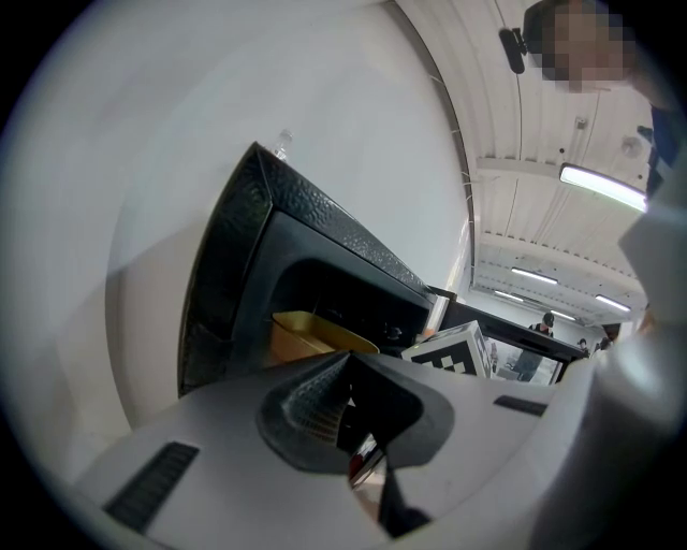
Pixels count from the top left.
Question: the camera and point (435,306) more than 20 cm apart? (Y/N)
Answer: Y.

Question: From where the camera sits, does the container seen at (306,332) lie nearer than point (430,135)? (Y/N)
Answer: Y.

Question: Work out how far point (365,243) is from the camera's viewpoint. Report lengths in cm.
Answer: About 11.6 cm.

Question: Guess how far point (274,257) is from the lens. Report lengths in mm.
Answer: About 70 mm.

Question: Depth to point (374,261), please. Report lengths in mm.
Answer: About 129 mm.

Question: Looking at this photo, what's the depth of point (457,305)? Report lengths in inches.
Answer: About 11.0 in.

